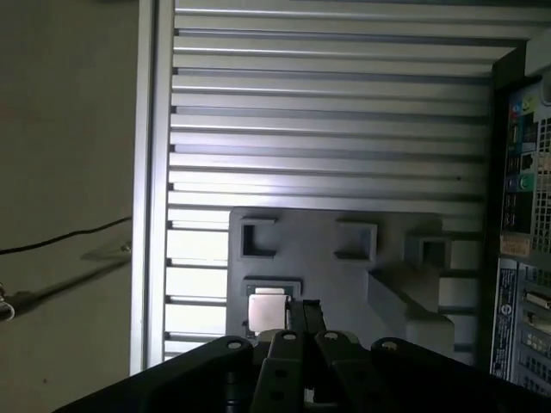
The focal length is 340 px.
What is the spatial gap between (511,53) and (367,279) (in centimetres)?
24.7

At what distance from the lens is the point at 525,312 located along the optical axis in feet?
1.039

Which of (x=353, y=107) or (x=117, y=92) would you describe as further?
(x=117, y=92)

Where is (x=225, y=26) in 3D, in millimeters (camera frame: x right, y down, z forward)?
(-52, -189, 346)

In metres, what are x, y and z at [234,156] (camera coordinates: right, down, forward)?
(-0.043, -0.056, 0.350)

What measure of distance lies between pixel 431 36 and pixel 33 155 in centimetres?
129.9

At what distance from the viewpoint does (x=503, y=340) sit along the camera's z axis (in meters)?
0.332

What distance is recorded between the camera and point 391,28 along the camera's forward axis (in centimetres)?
34.3

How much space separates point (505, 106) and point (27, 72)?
1.416 meters

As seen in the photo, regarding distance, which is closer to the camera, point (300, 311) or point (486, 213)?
point (300, 311)

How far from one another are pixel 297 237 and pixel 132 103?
1038mm

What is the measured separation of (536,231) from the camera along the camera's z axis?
0.285 m

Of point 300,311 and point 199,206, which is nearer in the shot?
point 300,311

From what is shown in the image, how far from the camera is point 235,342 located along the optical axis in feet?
0.378

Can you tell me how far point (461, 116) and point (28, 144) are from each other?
133.9cm

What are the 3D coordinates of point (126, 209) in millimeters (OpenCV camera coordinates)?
(-517, -4, 1174)

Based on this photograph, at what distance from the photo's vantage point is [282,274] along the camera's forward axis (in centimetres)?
34.7

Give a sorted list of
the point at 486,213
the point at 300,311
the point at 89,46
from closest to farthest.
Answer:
the point at 300,311 < the point at 486,213 < the point at 89,46

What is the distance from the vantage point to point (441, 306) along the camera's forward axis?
353mm

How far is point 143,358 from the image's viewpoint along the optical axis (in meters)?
0.359

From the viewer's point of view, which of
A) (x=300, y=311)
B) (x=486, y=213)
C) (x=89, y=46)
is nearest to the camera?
(x=300, y=311)

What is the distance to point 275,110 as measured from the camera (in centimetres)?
34.9

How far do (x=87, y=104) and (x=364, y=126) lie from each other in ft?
3.732
